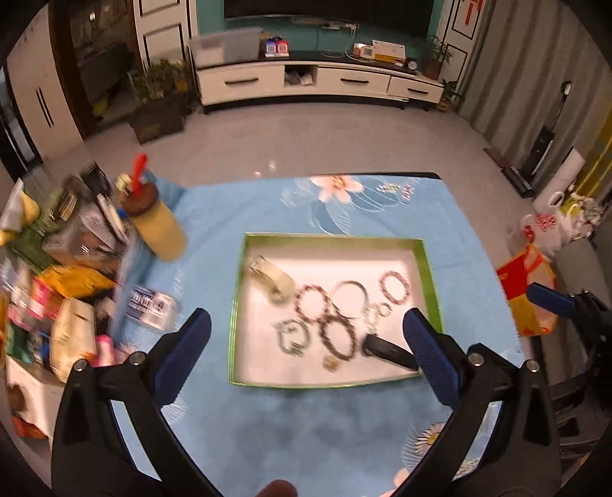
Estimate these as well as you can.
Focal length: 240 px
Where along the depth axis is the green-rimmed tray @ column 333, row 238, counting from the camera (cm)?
Maybe 33.6 cm.

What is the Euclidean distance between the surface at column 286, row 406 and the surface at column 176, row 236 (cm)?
Somewhere around 31.9 cm.

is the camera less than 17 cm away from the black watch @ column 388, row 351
No

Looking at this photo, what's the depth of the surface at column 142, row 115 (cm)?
Roughly 112.9 cm.

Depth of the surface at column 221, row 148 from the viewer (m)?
Looks like 1.269 m.

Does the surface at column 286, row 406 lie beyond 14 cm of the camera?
Yes

